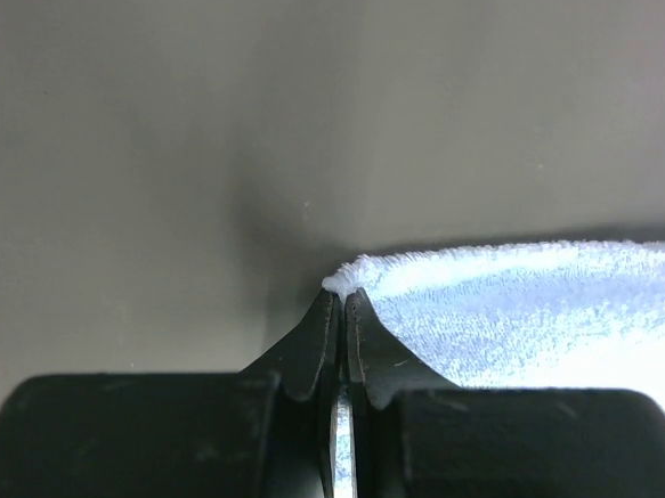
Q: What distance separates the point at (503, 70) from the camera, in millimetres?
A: 139 mm
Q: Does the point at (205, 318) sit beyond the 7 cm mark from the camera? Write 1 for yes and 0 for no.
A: 1
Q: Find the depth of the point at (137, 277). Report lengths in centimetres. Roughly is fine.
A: 13 cm
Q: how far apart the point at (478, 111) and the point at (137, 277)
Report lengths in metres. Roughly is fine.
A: 0.12 m
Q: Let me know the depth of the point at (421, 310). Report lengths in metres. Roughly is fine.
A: 0.16 m
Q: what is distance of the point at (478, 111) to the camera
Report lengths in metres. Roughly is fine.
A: 0.14 m
